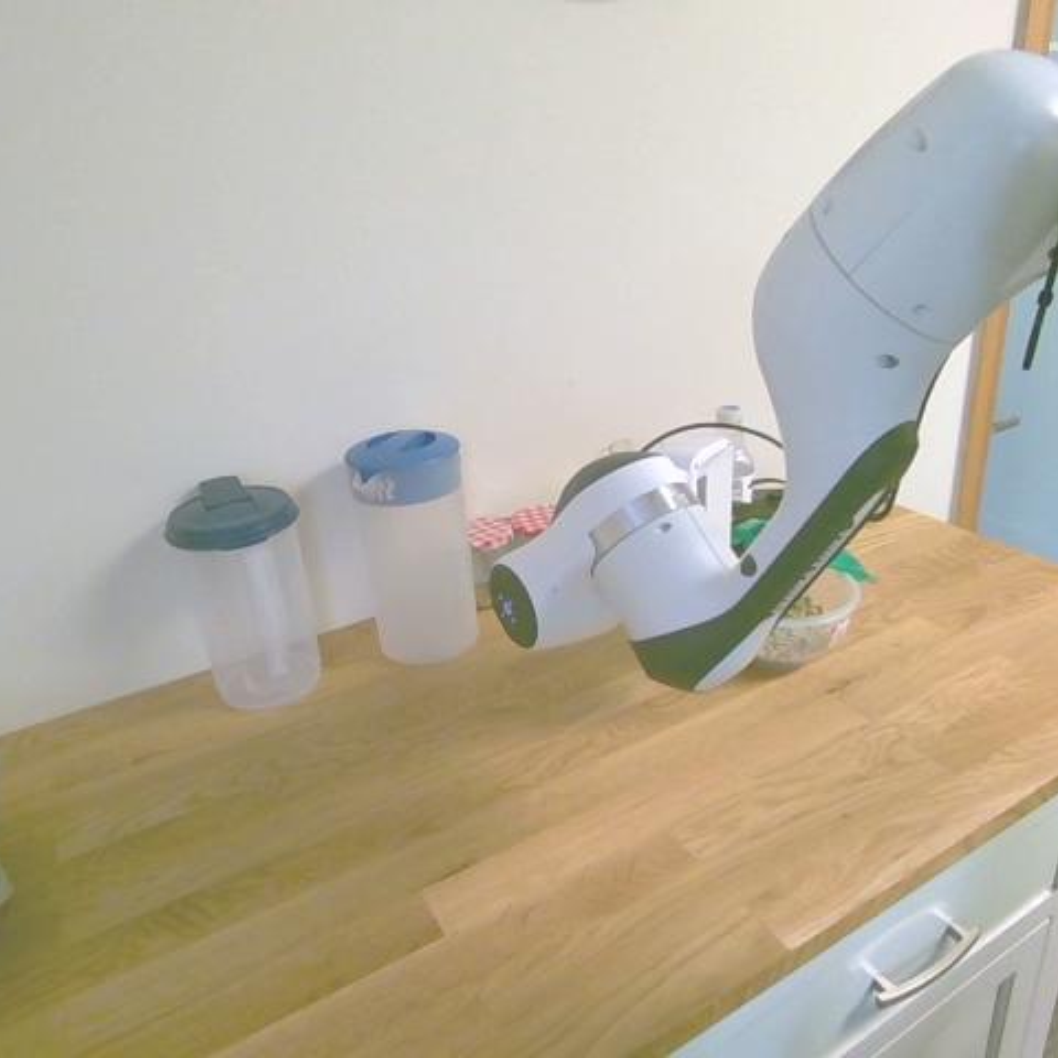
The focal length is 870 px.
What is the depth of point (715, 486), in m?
0.78
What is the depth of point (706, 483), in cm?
77.3
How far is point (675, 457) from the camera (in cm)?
75.1
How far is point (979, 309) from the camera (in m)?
0.43
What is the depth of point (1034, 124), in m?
0.38
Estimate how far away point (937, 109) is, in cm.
40.0
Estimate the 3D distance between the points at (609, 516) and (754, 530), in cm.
29.0
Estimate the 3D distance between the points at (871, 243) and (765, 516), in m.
0.46
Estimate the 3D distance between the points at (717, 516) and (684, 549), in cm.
20.8
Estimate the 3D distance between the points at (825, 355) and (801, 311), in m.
0.03
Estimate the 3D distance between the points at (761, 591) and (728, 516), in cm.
28.1
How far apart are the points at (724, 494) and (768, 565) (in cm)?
26.4
